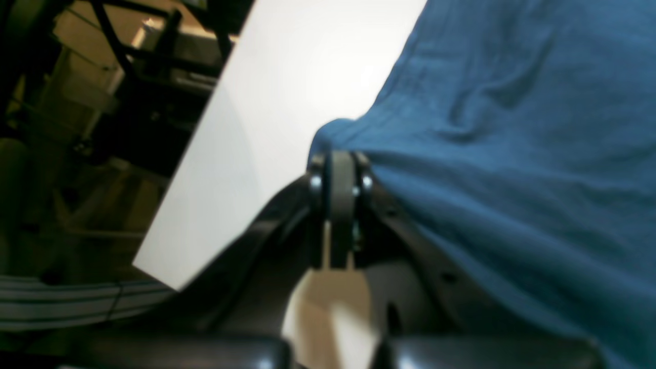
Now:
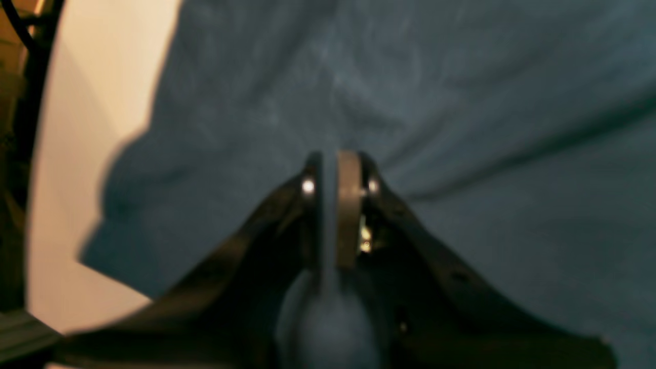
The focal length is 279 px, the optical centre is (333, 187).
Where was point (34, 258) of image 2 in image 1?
[162, 223]
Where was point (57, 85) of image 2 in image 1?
[212, 108]
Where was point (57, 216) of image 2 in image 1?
[190, 195]
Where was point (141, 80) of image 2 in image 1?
[275, 114]
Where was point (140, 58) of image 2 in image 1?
[278, 100]
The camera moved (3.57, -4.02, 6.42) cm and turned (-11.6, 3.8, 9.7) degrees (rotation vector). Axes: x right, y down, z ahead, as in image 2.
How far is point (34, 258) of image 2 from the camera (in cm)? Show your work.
Match in image 1: (162, 223)
Lens distortion: too large to triangulate
Depth ~ 19.4 cm
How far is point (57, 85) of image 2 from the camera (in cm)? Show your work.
Match in image 1: (212, 108)
Lens distortion: small
Corrected for the turn = (212, 108) rotated by (11.6, -3.8, -9.7) degrees = (161, 65)
Shift in x = 161 - 57 = 104 px
Pixels from centre = 161 - 333 = -172 px
Depth = (focal length * move right - pixels from centre * move ahead) / shift = (279 * 3.57 - (-172) * 6.42) / 104 = (996.03 - (-1104.24)) / 104 = 2100.27 / 104 = 20.2 cm
